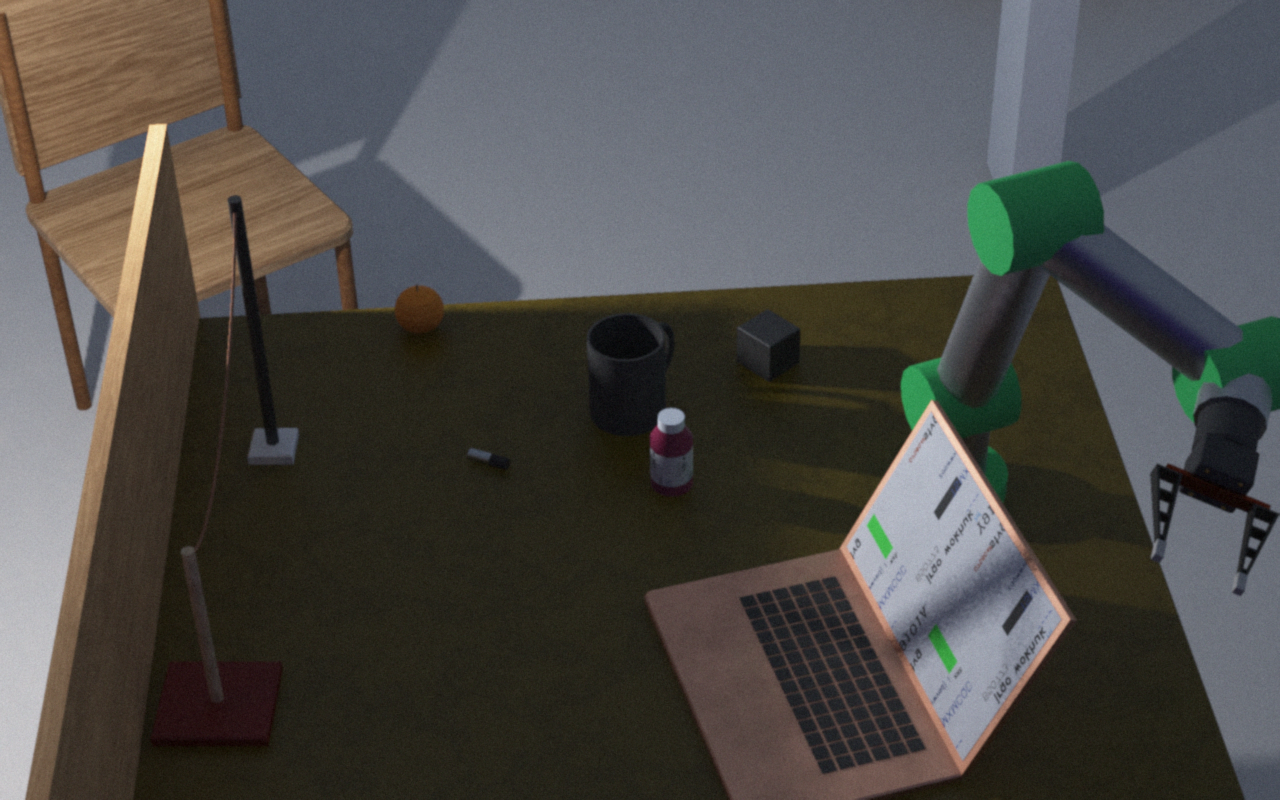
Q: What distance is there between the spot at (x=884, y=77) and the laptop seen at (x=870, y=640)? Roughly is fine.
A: About 9 ft.
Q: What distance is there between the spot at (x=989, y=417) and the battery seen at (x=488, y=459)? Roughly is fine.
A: About 2 ft.
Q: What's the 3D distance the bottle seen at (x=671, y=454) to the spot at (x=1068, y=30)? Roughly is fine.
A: About 7 ft.
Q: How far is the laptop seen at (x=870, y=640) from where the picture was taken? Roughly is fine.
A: About 8 ft.
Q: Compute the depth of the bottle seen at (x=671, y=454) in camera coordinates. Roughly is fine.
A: About 8 ft.
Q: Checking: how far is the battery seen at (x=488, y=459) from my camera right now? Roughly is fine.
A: About 9 ft.
